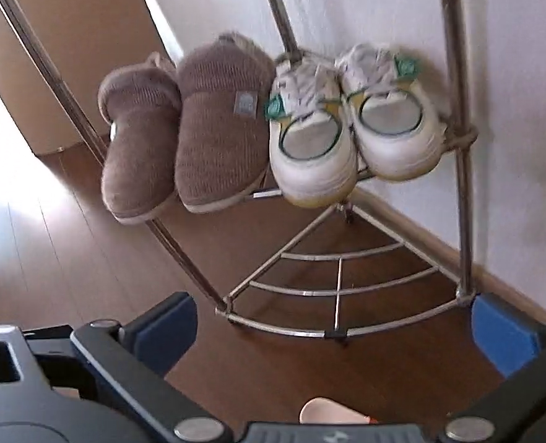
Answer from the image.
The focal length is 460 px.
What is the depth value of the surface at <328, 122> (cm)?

Approximately 46.4 centimetres.

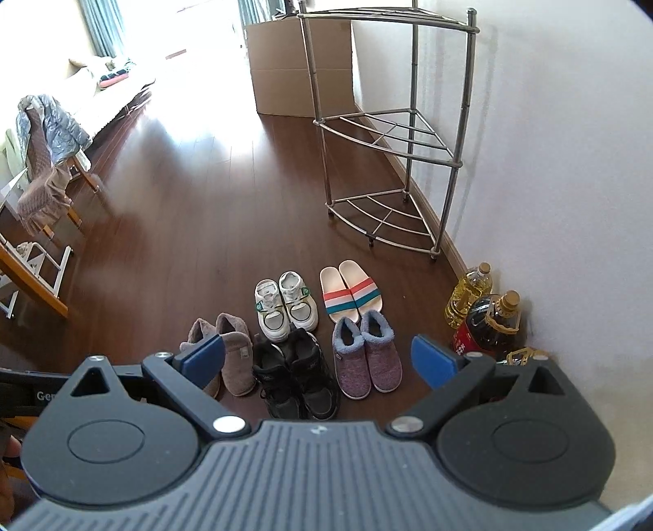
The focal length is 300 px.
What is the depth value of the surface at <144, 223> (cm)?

Approximately 147.6 centimetres.

